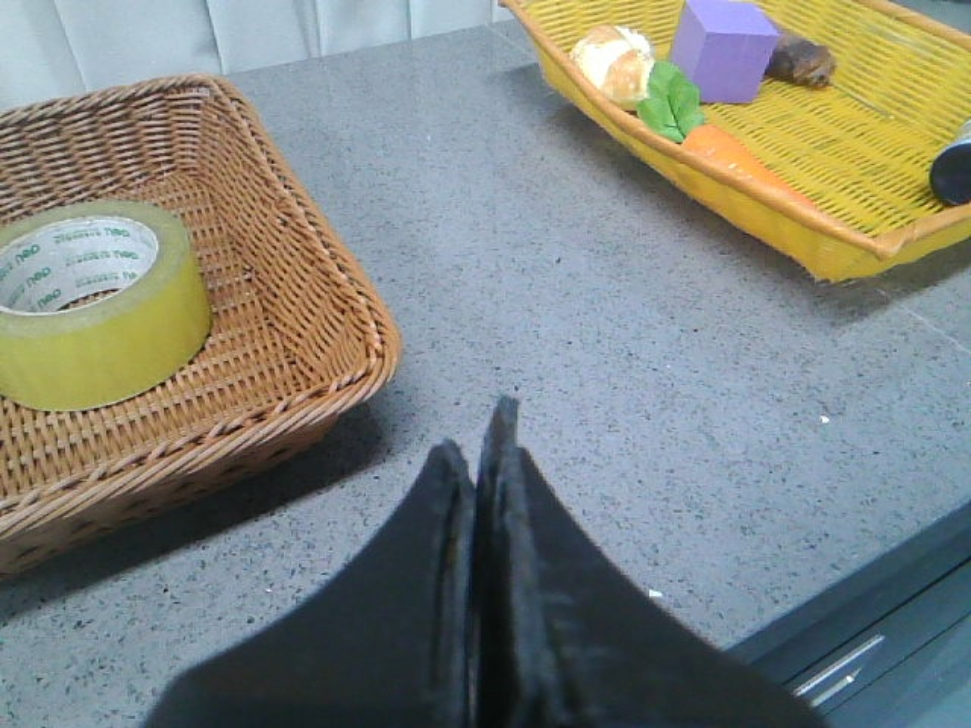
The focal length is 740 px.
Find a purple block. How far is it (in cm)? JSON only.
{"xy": [722, 46], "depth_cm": 57.9}
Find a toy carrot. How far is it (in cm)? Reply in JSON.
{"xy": [672, 106], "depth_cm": 53.3}
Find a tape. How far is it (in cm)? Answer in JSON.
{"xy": [113, 258], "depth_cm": 41.4}
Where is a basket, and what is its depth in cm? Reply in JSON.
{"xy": [301, 345], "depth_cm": 38.6}
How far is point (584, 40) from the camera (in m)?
0.59
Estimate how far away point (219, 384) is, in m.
0.38
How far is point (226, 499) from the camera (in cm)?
34.1
